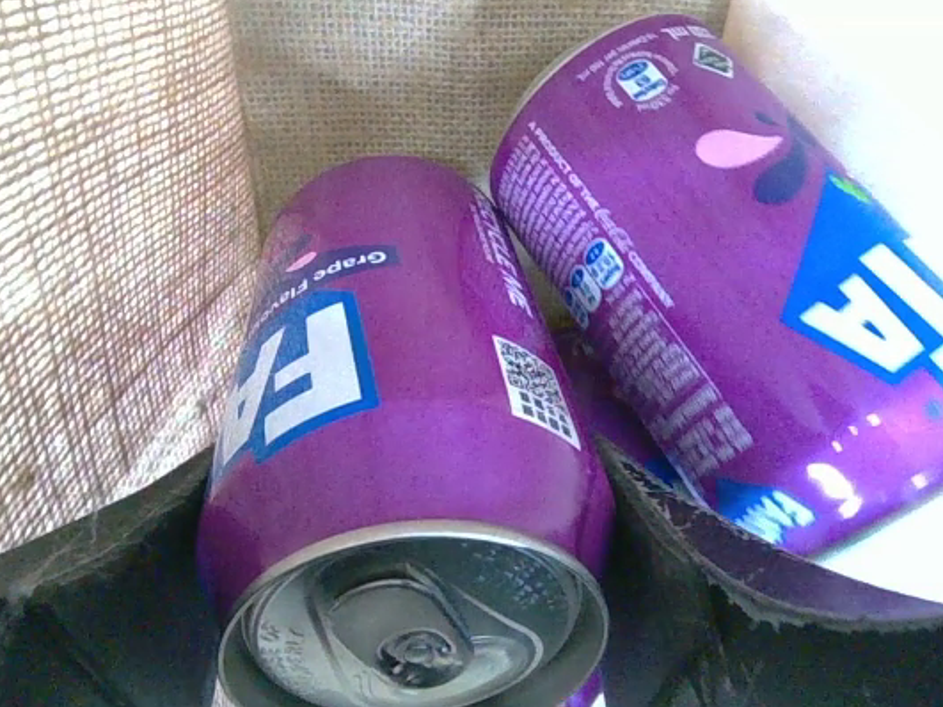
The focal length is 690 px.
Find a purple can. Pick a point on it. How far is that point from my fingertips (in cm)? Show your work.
Where the fingertips would meet: at (416, 449), depth ≈ 14.8 cm
Purple can: at (775, 327), depth ≈ 12.0 cm
Forward = object depth - fingertip depth = 12.0 - 14.8 = -2.8 cm
Right of the fingertips ≈ 6.4 cm
Down from the fingertips ≈ -2.6 cm
Total distance = √(forward² + right² + down²) = √((-2.8)² + 6.4² + (-2.6)²) = 7.5 cm
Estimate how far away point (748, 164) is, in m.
0.128
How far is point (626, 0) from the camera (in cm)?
17.1
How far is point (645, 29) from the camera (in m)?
0.144
